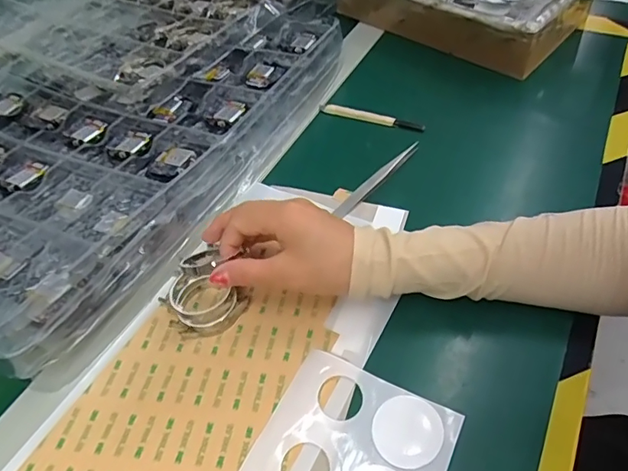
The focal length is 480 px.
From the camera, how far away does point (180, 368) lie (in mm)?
337

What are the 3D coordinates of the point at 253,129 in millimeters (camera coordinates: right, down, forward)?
(-57, -101, 460)

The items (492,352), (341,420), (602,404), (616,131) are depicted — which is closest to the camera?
(341,420)

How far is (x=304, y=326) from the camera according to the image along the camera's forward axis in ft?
1.131

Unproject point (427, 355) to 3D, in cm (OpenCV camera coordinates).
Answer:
(8.6, 9.0, 35.1)

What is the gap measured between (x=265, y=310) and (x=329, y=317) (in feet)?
0.158

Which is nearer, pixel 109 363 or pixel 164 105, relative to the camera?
pixel 109 363

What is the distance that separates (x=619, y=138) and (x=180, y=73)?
45.2 cm

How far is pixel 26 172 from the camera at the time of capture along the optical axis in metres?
0.437

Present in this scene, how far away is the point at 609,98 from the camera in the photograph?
0.578m

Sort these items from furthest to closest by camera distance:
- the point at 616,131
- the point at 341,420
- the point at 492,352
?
the point at 616,131 > the point at 492,352 > the point at 341,420

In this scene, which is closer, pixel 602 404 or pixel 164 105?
pixel 164 105

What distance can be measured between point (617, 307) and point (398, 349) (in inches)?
5.99

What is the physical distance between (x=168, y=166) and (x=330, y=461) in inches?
10.39

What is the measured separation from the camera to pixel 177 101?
1.593 feet

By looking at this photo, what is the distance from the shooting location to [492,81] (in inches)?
20.16

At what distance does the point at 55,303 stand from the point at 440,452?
271mm

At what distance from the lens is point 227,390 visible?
1.057ft

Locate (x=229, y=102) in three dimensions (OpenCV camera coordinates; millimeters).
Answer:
(-81, -128, 469)

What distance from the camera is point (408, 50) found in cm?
58.4

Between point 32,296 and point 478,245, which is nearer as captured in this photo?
point 478,245

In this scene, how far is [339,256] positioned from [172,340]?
0.140 meters

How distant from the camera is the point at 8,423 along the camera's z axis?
0.329 meters
